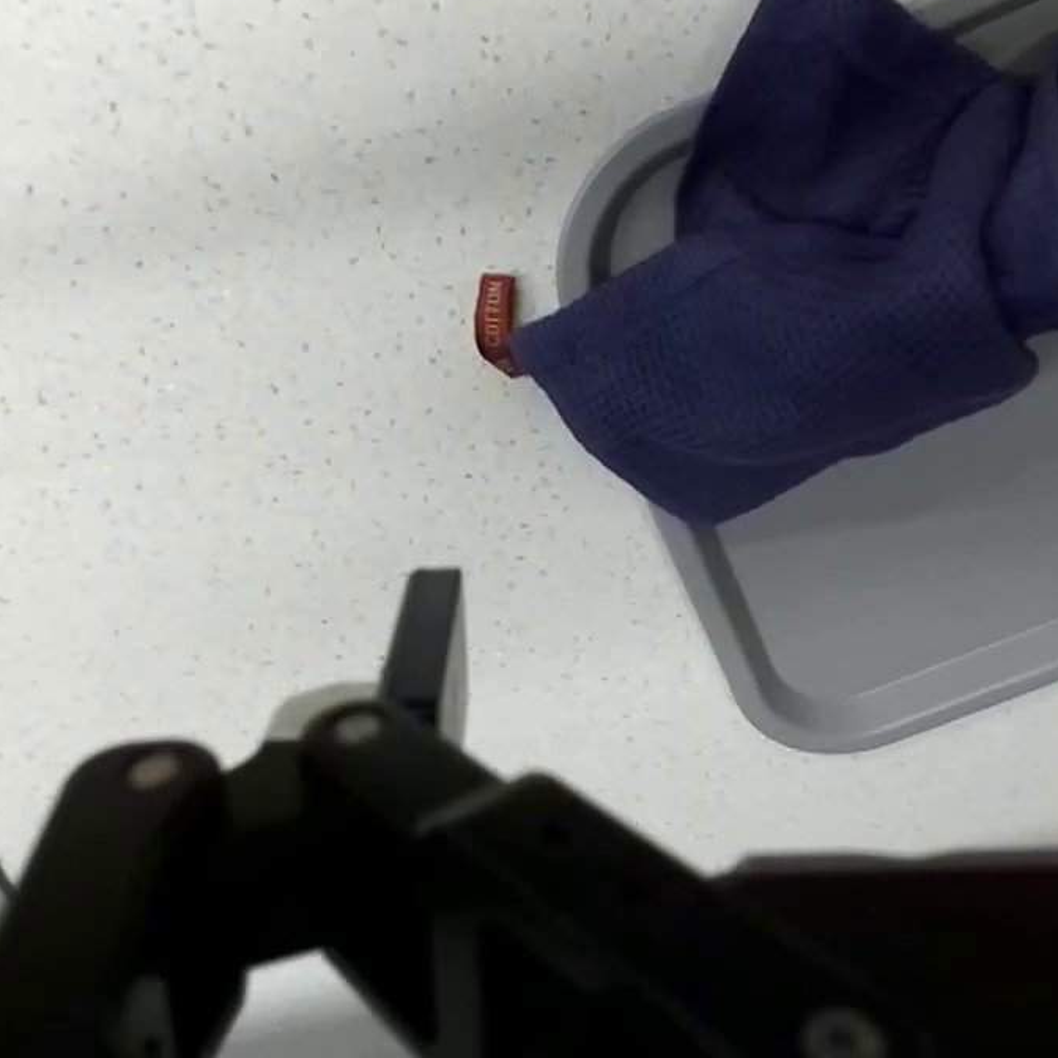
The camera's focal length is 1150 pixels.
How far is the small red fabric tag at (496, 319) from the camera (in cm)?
42.4
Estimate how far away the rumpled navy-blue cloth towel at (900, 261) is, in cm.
35.6
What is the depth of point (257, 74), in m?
0.362
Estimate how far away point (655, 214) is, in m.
0.395
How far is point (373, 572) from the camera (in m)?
0.461
